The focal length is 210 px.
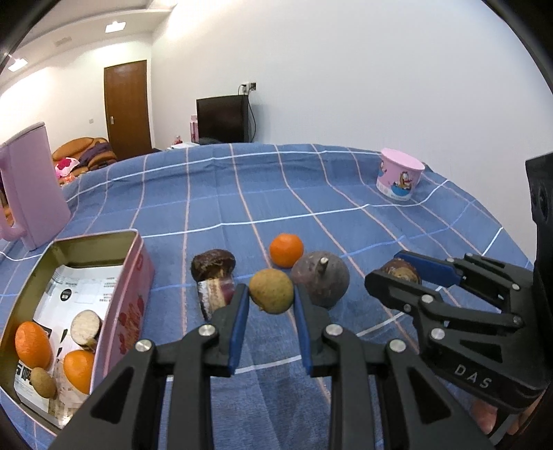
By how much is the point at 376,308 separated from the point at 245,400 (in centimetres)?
13.8

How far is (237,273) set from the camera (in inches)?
8.06

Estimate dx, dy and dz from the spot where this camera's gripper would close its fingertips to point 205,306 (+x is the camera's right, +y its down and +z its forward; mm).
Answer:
(-47, 15, 12)

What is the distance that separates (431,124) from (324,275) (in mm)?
1046

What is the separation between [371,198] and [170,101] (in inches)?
131.49

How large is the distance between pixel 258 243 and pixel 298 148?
266 millimetres

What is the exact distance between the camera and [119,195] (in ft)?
1.06

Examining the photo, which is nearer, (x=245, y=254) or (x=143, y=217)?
(x=245, y=254)

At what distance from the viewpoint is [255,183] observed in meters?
0.37

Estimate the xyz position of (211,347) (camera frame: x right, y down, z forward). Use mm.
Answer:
(-23, 43, 73)

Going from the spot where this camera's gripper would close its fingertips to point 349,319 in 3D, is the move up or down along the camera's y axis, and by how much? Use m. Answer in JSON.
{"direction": "down", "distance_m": 0.037}

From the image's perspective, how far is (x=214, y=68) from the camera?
156.1 centimetres

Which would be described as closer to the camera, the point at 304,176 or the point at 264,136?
the point at 304,176

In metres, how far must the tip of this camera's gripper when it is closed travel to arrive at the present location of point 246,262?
0.09

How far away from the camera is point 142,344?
6.3 cm

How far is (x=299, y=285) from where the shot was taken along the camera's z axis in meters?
0.12

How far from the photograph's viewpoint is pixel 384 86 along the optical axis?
2.471 ft

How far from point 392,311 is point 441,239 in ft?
0.68

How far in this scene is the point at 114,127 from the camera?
274.0 cm

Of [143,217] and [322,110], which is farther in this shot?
[322,110]

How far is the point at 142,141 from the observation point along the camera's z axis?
10.914ft

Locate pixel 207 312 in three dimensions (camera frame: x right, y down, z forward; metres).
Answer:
(-0.046, 0.055, 0.143)

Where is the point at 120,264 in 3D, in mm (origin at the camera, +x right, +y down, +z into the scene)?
(-172, 32, 197)

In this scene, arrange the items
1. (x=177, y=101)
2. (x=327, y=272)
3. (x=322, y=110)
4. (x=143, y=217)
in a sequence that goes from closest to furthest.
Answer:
(x=327, y=272) → (x=143, y=217) → (x=322, y=110) → (x=177, y=101)

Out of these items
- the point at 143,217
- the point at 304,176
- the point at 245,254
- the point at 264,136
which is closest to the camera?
the point at 245,254

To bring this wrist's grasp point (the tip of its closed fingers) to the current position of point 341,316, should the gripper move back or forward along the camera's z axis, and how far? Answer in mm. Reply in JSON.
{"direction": "forward", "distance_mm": 36}

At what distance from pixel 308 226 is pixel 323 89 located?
3.813ft
